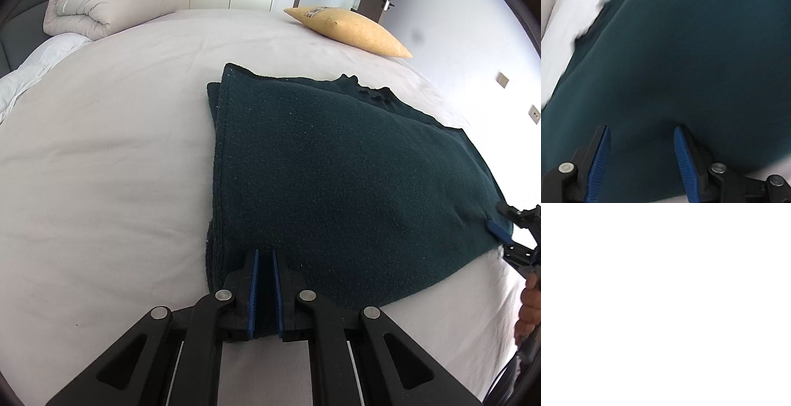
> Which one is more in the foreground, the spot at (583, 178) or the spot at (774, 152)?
The spot at (583, 178) is the nearer one.
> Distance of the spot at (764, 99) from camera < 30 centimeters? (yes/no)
Yes.
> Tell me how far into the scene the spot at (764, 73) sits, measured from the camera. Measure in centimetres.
Approximately 10.7 centimeters.
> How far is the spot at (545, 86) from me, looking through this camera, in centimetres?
The camera is 50.7 centimeters from the spot at (545, 86).
